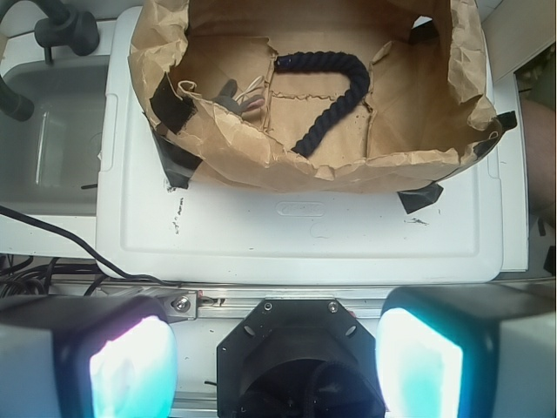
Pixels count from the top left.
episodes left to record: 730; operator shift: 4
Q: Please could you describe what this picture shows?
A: A gripper with two brightly glowing pads is held above a white surface, where an open brown paper or cardboard container patched with black tape holds a thick dark rope, with a sink to the left.
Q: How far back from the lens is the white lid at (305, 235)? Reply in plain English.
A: The white lid at (305, 235) sits about 11.1 inches away.
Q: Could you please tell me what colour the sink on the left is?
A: Grey
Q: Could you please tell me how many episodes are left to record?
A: There are 730 episodes left to record.
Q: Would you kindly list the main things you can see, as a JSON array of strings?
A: ["open paper bag or cardboard box", "thick twisted rope", "small dark object with thin strands", "black tape", "white lid or board", "sink", "tap", "black cables", "metal rail", "gripper fingers with glowing pads"]
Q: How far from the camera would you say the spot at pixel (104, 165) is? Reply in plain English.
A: The depth is 11.4 inches.
